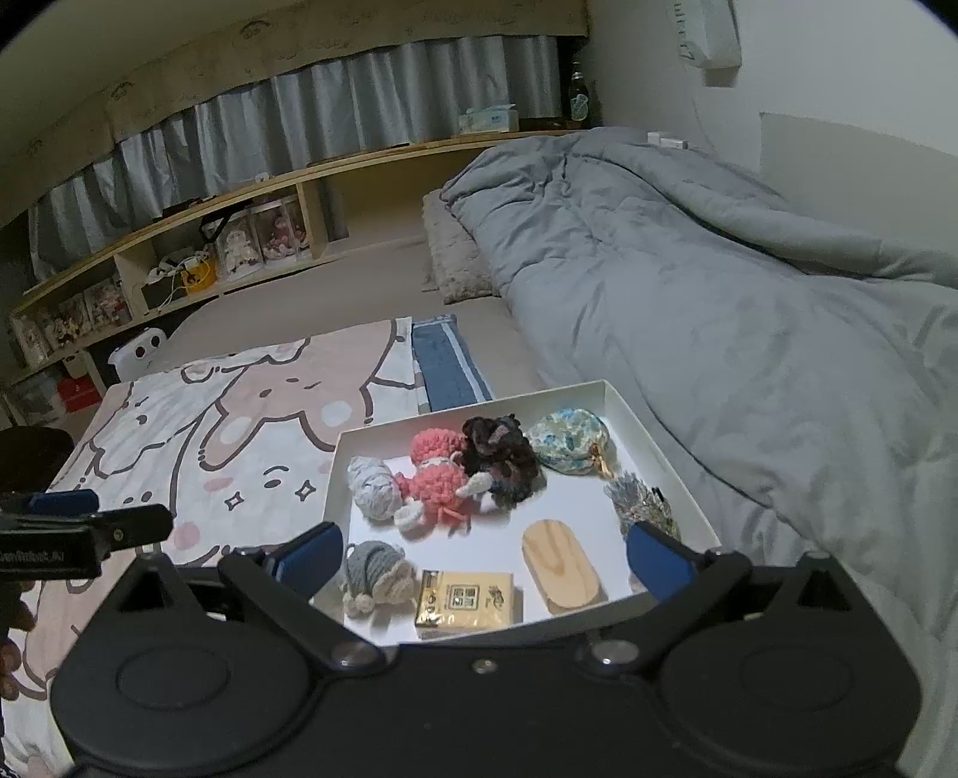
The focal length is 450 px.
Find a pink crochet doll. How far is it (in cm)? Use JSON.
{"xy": [436, 472], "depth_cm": 40.8}
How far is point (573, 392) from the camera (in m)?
0.510
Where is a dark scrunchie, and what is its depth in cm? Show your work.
Position in the image: (500, 458)
Opposite edges: (477, 416), (519, 502)
Size in the image = sqrt((519 - 477)**2 + (502 - 416)**2) = 96 px
Real size ~ 9.3 cm
Depth = focal length * real size / size in the image = 450 * 9.3 / 96 = 43.6 cm
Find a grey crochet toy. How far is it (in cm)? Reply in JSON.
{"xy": [375, 574], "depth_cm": 33.0}
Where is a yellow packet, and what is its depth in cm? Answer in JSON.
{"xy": [470, 605], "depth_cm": 31.6}
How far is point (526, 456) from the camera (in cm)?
43.8
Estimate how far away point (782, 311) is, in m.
0.405
